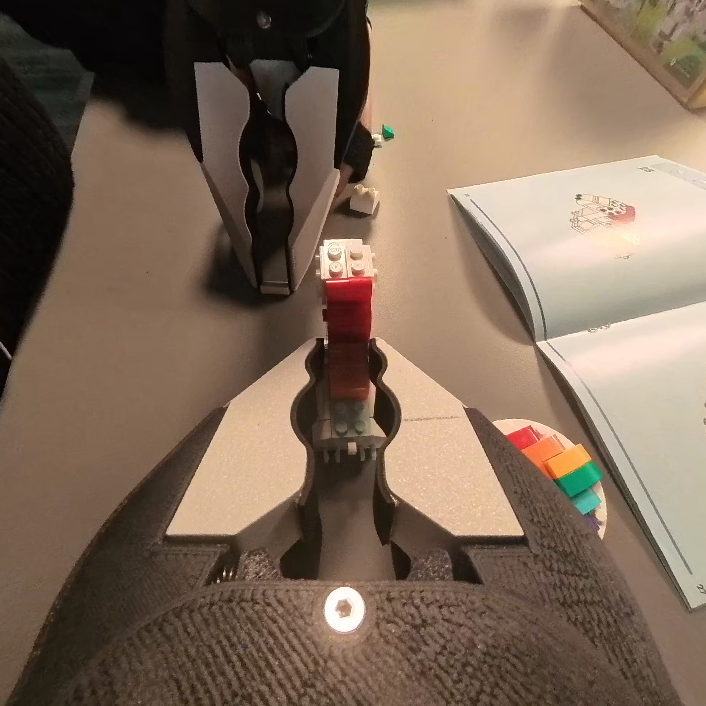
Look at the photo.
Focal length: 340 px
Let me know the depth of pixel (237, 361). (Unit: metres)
approximately 0.176m

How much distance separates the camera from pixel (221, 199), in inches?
approximately 6.9in

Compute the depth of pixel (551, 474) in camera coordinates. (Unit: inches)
approximately 5.7in

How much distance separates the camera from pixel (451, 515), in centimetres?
approximately 6.6cm

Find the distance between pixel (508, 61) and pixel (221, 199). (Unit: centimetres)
approximately 32.0cm

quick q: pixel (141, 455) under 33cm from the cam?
yes

